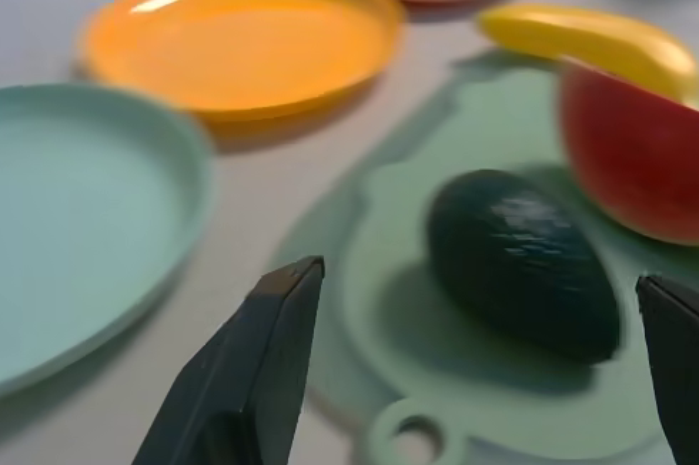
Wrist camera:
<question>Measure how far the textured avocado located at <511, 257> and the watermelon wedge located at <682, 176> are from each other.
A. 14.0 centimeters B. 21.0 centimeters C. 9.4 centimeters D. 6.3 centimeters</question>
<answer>C</answer>
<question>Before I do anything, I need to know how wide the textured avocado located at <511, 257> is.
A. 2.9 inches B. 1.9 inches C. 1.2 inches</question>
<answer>B</answer>
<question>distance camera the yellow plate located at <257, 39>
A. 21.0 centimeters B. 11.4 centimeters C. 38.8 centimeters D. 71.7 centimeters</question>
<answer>C</answer>
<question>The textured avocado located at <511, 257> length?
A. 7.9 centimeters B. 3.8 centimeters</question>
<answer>A</answer>
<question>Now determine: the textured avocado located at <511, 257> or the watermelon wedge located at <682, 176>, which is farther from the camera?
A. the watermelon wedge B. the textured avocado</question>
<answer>A</answer>
